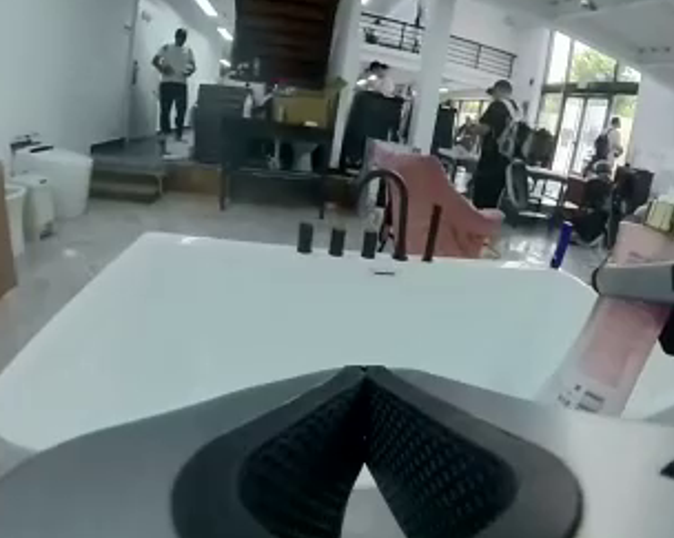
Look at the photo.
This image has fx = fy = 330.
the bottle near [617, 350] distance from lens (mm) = 223
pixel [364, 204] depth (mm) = 3356
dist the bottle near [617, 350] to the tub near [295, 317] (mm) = 869
